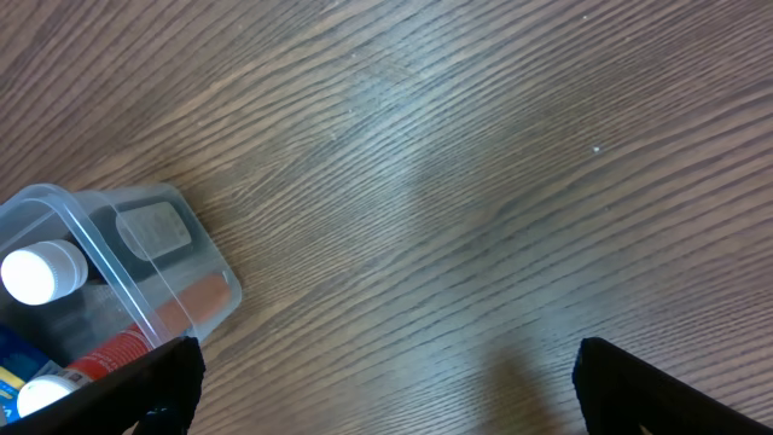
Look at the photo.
the white cap at (44,270) lateral displacement ... 170 mm left.
camera range to the white cap at (44,270) ... 194 mm.
